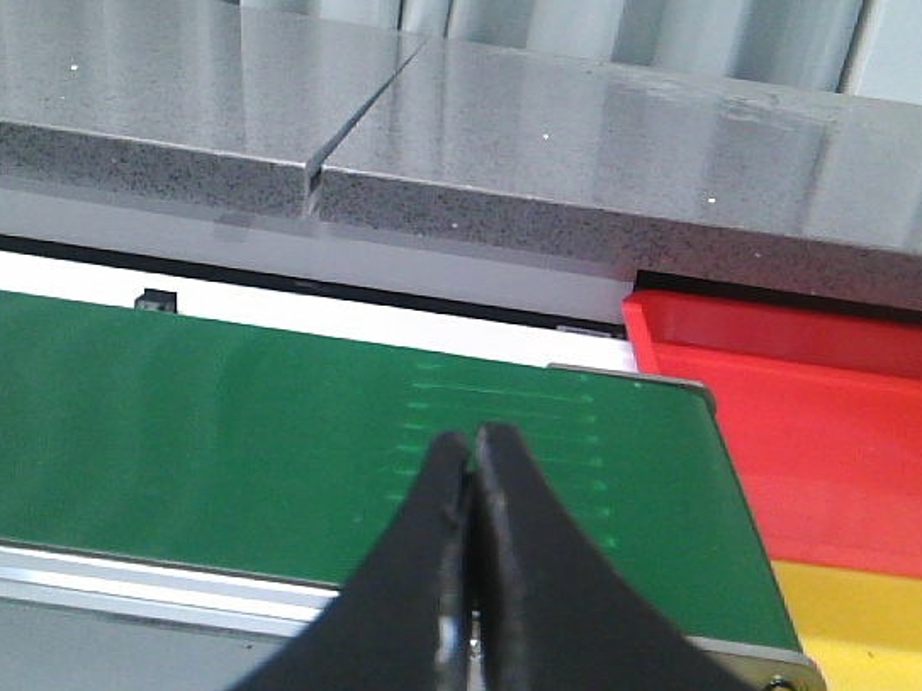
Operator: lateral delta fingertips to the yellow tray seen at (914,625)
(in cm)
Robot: 17.9 right
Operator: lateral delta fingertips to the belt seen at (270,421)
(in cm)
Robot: 8.0 left
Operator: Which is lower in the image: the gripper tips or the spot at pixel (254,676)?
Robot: the spot at pixel (254,676)
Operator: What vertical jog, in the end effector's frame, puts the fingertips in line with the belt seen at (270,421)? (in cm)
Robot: 10.0 down
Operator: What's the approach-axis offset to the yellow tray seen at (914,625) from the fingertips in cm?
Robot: 17.6
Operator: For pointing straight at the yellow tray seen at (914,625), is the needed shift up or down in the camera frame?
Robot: down
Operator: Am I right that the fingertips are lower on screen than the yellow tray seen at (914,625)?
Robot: no
